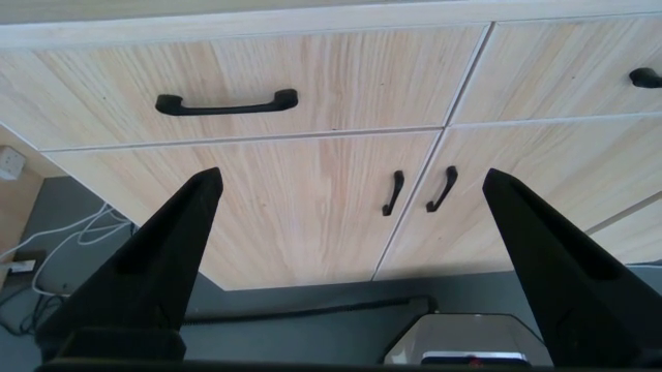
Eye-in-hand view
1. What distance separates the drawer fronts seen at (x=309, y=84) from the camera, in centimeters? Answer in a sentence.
The drawer fronts seen at (x=309, y=84) lies at roughly 31.2 cm from the camera.
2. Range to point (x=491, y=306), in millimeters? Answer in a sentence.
The distance from the camera to point (x=491, y=306) is 1031 mm.
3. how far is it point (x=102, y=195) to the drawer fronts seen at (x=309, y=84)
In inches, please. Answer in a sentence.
A straight line from point (x=102, y=195) to the drawer fronts seen at (x=309, y=84) would be 13.2 in long.
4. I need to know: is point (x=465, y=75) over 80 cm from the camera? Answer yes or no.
no
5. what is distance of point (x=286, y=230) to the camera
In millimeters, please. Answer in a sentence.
Relative to the camera, point (x=286, y=230) sits at a depth of 615 mm.
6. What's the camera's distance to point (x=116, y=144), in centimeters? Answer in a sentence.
The z-distance from the camera to point (x=116, y=144) is 36.7 cm.
